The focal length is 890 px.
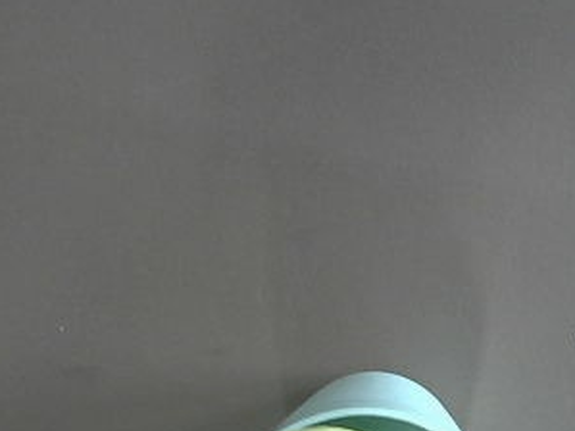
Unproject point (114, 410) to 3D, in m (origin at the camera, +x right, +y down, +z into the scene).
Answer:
(-0.059, 0.067, 0.314)

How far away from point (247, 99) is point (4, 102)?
0.270 ft

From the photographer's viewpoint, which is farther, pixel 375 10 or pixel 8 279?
pixel 8 279

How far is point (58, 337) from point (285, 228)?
3.44 inches

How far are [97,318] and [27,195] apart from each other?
0.048 m

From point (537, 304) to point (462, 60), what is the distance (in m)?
0.086

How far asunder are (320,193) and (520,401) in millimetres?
98

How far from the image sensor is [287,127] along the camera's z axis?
0.300m

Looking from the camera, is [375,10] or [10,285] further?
[10,285]

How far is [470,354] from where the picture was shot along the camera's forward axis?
29.6 cm

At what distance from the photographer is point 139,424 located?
1.028ft

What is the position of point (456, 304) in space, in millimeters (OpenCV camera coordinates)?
(57, 30, 296)

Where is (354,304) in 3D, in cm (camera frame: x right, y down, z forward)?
(2.3, 3.0, 30.1)

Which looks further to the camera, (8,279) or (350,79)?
(8,279)

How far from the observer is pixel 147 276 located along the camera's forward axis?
0.310m

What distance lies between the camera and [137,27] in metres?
0.305

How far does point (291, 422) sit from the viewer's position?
24.0 cm

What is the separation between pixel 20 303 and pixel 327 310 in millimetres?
106

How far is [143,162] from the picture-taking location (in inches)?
12.10

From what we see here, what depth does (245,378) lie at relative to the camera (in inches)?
12.10

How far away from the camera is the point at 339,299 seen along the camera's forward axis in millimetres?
301
